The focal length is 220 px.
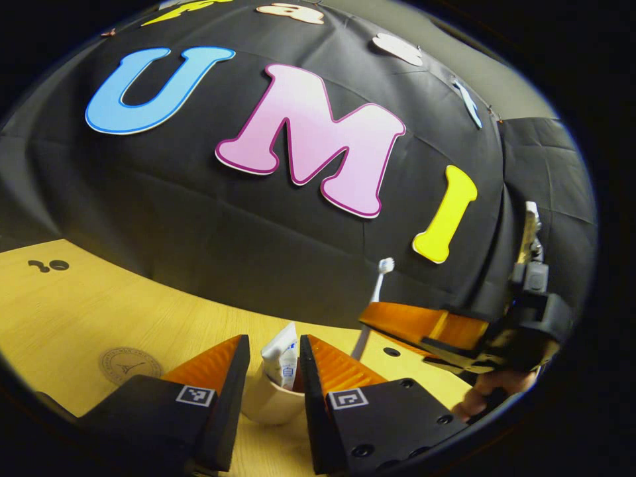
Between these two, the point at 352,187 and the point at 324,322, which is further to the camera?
the point at 324,322

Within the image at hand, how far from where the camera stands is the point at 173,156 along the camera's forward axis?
293 mm

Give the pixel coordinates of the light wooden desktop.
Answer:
(55,312)

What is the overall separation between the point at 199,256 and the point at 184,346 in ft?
0.718

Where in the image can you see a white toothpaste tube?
(280,358)

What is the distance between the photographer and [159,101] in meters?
0.236

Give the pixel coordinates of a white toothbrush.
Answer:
[378,288]

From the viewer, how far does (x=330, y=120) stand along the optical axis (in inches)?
14.45

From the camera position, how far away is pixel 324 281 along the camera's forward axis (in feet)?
1.591

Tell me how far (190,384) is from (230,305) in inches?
17.65

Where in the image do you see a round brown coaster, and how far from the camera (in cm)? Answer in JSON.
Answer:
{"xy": [130, 364], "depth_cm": 14.2}

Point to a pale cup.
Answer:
(270, 403)

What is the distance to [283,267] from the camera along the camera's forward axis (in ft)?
1.462

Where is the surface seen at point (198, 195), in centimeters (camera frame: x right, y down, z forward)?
(-21.7, -9.3, 33.9)

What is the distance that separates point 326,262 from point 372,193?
0.198m

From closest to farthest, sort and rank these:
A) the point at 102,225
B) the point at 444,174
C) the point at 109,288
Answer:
the point at 109,288, the point at 102,225, the point at 444,174

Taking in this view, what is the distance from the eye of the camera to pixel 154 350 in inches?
7.81

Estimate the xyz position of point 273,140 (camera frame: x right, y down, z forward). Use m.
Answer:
(-0.073, -0.204, 0.345)

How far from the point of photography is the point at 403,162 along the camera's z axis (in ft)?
1.467

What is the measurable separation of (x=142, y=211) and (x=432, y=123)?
2.505ft

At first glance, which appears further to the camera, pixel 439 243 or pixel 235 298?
pixel 439 243

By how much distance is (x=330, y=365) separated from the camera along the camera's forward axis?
0.097 m
